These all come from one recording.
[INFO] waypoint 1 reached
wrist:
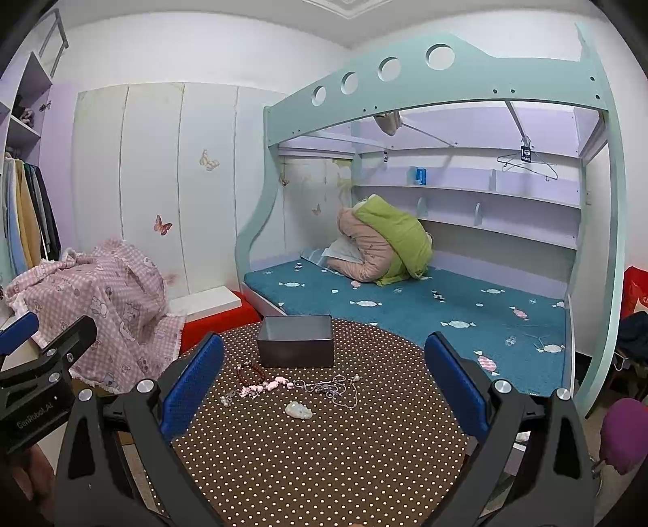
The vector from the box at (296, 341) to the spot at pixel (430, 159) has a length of 1768 mm.
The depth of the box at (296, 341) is 435 mm.
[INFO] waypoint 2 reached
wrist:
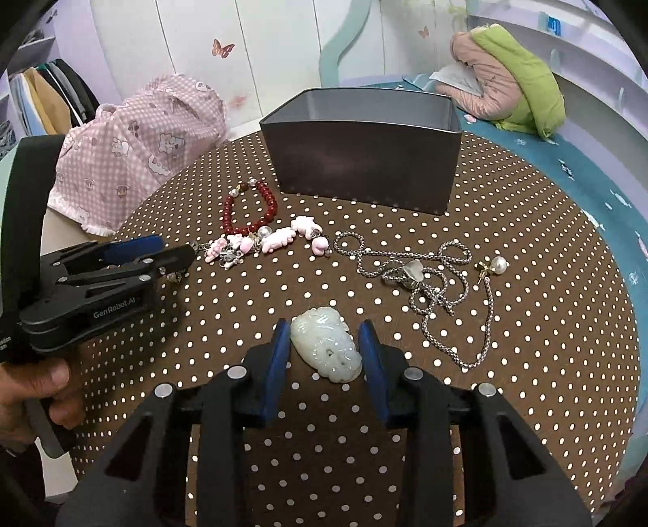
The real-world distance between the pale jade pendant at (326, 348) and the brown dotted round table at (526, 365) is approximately 116 mm.
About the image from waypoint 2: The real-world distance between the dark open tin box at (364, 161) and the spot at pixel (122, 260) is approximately 201 mm.
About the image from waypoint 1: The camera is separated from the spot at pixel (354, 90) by 931 mm.
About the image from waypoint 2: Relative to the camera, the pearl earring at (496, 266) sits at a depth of 132 mm.
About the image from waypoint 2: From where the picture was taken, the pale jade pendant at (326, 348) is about 116 mm away.
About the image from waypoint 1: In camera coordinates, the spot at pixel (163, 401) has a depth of 59 mm.
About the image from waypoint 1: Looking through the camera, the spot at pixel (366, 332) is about 570 mm away.
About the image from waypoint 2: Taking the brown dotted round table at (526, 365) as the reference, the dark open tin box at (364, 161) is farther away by 64 mm.
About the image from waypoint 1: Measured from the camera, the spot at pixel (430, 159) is 1665 mm away.
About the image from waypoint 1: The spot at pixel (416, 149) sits 1729 mm from the camera.
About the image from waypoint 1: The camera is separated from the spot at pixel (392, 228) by 1546 mm.
